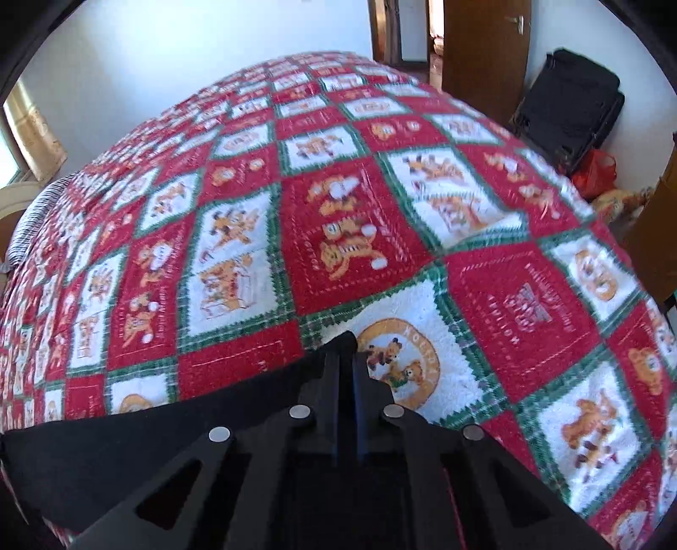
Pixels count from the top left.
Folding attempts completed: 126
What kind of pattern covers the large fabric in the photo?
It has a patchwork of red and white squares with green checked borders and teddy bear pictures.

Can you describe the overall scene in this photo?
A bed with a colourful patterned cover fills most of a room with pale walls, and a piece of black fabric lies on it near the gripper. In the background there is an open brown door, with a black case-like object and a red bag against the wall.

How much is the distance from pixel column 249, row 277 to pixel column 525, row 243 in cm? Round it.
21 cm

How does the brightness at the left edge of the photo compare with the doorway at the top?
The left edge is brightly lit beside a curtain, while the doorway is mostly dimmer with a bright strip in it.

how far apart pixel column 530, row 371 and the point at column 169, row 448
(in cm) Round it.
23 cm

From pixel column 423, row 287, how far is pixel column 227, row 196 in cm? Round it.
21 cm

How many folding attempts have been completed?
126 folding attempts

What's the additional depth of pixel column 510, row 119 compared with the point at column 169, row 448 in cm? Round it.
121 cm

